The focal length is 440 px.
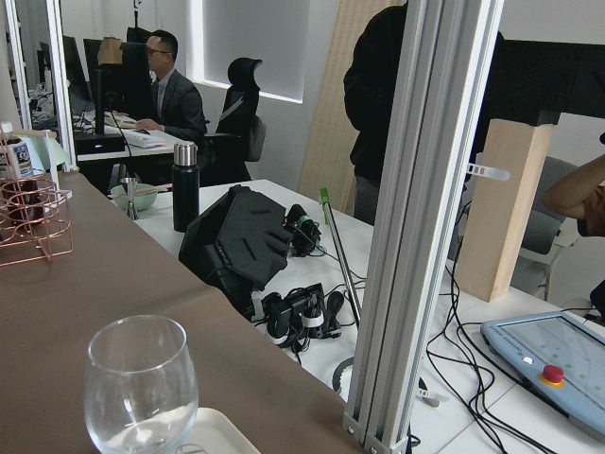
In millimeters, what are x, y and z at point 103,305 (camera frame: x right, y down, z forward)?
(-309, 124, 676)

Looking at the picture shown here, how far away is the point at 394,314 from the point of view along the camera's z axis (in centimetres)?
39.9

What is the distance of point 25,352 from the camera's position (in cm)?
56.3

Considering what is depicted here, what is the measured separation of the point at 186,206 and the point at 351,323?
0.57 meters

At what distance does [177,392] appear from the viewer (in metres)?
0.29

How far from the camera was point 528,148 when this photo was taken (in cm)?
86.2

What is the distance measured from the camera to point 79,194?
3.679ft

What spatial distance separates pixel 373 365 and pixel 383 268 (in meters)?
0.10

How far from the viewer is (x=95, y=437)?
0.978ft

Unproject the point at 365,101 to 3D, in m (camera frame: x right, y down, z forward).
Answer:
(0.182, -0.366, 1.292)

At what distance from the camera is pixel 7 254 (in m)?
0.80

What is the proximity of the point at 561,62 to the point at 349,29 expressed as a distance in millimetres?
2085

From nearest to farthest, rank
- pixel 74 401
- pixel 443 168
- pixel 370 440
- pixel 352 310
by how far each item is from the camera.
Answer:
pixel 443 168, pixel 370 440, pixel 74 401, pixel 352 310

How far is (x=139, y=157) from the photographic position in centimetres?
204.1

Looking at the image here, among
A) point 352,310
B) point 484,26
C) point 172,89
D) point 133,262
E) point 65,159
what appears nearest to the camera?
point 484,26

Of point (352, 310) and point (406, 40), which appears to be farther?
point (352, 310)

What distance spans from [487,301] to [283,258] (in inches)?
18.98

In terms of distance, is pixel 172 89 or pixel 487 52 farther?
pixel 172 89

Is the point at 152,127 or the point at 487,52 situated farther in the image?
the point at 152,127

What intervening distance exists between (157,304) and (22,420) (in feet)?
0.82

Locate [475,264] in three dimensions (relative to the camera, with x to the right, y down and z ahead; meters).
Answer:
(0.393, 0.088, 0.998)

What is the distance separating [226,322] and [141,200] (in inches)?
29.61

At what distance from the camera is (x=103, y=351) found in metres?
0.30
